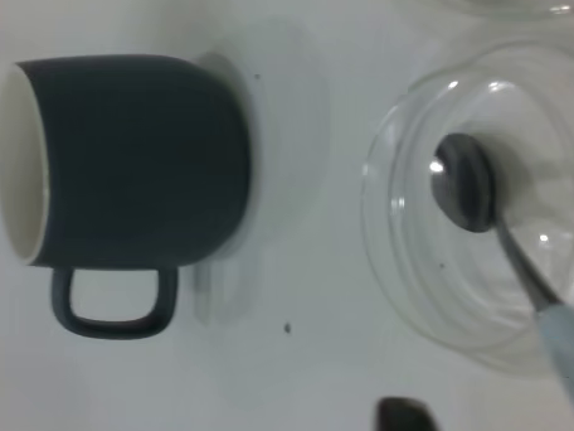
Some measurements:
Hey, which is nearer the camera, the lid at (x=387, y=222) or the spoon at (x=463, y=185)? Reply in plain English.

Of the lid at (x=387, y=222) and the spoon at (x=463, y=185), the one in front from the camera's view is the spoon.

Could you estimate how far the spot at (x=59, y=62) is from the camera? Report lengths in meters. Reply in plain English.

The spot at (x=59, y=62) is at a depth of 0.292 m.

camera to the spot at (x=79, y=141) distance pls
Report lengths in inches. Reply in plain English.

The spot at (x=79, y=141) sits 10.8 in from the camera.

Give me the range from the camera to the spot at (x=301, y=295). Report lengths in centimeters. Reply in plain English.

From the viewpoint of this photo, the spot at (x=301, y=295) is 29.4 cm away.

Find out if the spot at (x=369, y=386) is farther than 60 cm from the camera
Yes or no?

No.

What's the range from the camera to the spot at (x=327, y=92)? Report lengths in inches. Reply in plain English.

Along the camera's viewing axis, the spot at (x=327, y=92) is 10.7 in out.

